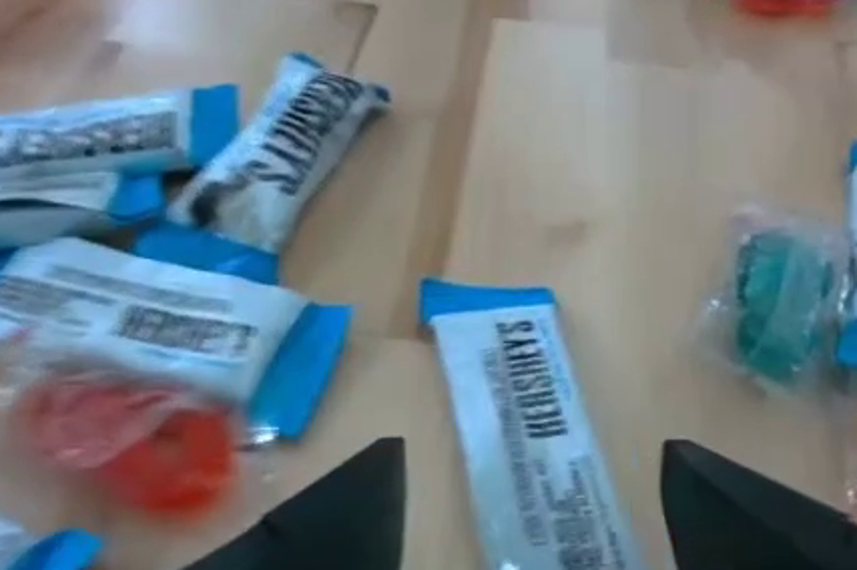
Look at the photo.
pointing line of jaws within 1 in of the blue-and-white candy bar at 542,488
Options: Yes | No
Yes

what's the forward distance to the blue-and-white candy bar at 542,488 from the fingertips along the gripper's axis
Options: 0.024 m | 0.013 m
0.013 m

